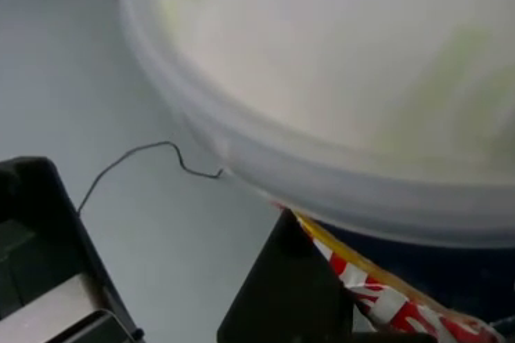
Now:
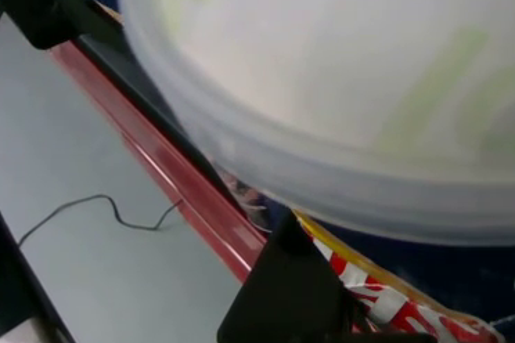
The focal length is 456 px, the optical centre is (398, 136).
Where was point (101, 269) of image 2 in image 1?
[165, 212]
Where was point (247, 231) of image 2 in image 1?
hidden
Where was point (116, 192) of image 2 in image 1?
[178, 141]
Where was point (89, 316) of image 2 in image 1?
[154, 254]
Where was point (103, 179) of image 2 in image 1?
[166, 128]
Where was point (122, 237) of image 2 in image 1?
[183, 185]
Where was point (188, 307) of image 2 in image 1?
[245, 253]
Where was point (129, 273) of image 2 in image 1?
[190, 218]
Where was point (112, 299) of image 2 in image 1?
[175, 241]
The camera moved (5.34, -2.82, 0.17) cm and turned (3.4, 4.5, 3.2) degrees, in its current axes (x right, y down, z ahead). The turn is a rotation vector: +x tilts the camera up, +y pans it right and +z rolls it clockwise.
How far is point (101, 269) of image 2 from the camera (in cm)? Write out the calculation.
Match in image 1: (165, 212)
Lens distortion: small
With the camera's turn undone = (165, 212) rotated by (-3.4, -4.5, -3.2) degrees = (120, 259)
Shift in x = 120 - 101 = 19 px
Pixels from centre = 120 - 398 = -278 px
Depth = (focal length · move right - pixels from centre · move ahead) / shift = (456 · 5.34 - (-278) · 0.17) / 19 = (2435.04 - (-47.26)) / 19 = 2482.3 / 19 = 130.6 cm
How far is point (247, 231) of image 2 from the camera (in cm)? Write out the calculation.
Match in image 1: hidden, so can't triangulate
Estimated depth ≈ 29.4 cm
